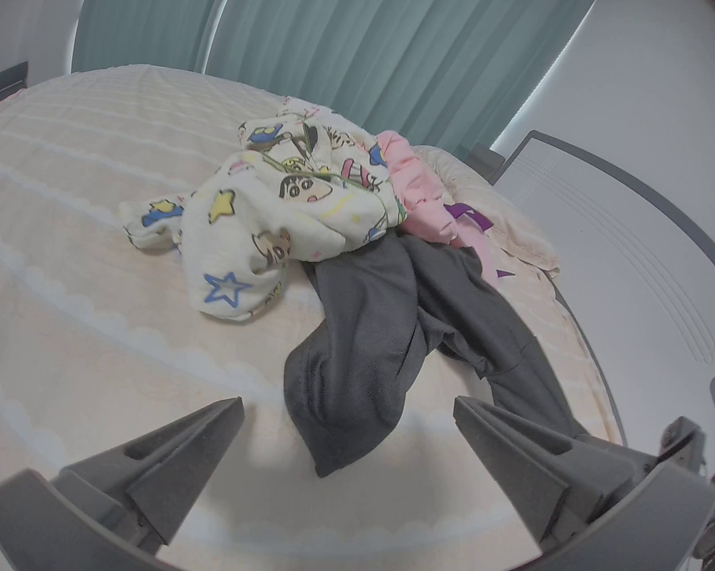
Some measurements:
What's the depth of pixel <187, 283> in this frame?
Its depth is about 112 millimeters.
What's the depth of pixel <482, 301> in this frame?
Its depth is about 190 millimeters.
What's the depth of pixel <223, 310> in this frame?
Its depth is about 117 millimeters.
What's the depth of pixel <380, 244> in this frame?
Its depth is about 204 millimeters.
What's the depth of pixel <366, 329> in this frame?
Its depth is about 151 millimeters.
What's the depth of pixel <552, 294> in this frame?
Its depth is about 559 millimeters.
